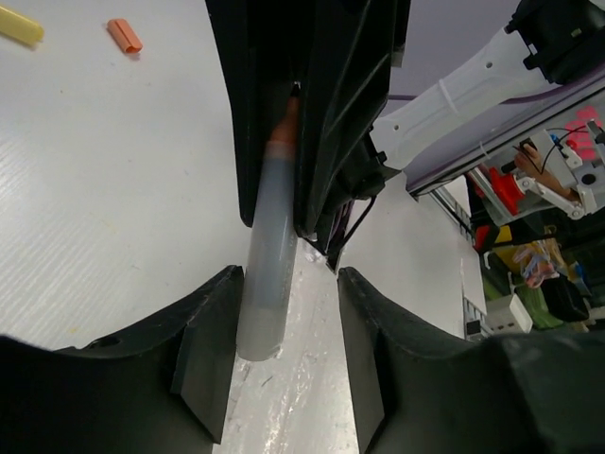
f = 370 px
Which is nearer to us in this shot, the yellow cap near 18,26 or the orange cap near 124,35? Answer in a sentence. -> Of the yellow cap near 18,26 and the orange cap near 124,35, the lower depth value goes to the yellow cap.
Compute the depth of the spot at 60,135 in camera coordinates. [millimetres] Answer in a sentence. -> Seen from the camera, the spot at 60,135 lies at a depth of 350 millimetres.
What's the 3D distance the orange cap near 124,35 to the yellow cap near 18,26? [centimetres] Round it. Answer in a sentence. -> Between the orange cap near 124,35 and the yellow cap near 18,26, the distance is 11 centimetres.
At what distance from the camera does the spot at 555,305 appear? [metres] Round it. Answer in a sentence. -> The range from the camera to the spot at 555,305 is 3.58 metres.
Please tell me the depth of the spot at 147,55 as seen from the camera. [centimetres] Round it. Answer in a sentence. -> The range from the camera to the spot at 147,55 is 47 centimetres.
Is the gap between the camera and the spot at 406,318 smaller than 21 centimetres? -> yes
